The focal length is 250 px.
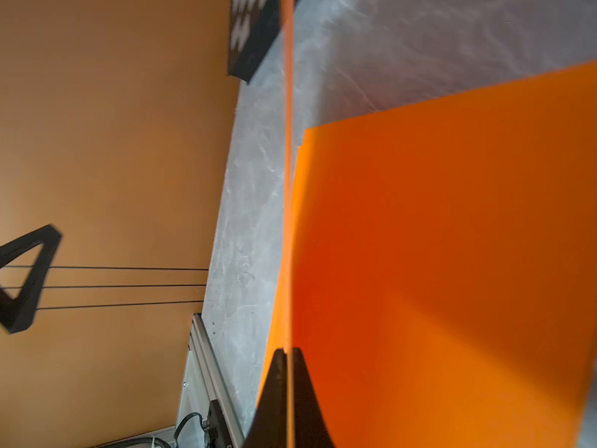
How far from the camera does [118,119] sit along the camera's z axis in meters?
0.426

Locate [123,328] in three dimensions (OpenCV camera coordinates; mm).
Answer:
(-361, 200, 503)

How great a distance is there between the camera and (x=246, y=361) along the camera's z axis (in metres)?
0.327

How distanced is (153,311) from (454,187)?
0.585m

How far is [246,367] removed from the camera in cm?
32.6

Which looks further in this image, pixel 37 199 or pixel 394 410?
pixel 37 199

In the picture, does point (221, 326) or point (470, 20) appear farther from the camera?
point (221, 326)

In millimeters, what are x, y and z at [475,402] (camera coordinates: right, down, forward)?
(83, 78, 123)

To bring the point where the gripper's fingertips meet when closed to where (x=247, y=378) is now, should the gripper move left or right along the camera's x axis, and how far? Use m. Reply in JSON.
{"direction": "left", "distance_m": 0.061}

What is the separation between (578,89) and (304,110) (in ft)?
0.694

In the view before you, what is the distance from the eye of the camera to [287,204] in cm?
28.4

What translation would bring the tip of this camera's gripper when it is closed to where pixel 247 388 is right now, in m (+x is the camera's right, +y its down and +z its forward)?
(-0.061, 0.144, 0.221)

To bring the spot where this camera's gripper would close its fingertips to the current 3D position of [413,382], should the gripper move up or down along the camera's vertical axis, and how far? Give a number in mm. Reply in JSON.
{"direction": "down", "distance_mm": 35}

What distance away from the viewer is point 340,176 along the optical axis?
21.6 cm

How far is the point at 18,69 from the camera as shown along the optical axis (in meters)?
0.352

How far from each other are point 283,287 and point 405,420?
15.2 cm

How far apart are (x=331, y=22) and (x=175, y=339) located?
0.621 meters

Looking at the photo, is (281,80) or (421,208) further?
(281,80)

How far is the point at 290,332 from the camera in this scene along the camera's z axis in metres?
0.252

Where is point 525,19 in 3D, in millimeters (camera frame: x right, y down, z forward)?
(108, -91, 122)

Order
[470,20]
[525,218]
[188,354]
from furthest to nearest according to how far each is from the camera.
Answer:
[188,354] > [470,20] > [525,218]

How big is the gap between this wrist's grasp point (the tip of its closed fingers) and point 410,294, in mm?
92

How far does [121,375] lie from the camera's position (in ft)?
1.707

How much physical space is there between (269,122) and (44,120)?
0.367 m

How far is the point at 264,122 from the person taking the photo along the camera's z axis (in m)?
0.360

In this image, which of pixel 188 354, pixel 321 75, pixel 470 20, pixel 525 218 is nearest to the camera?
pixel 525 218

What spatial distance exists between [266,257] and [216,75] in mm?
387
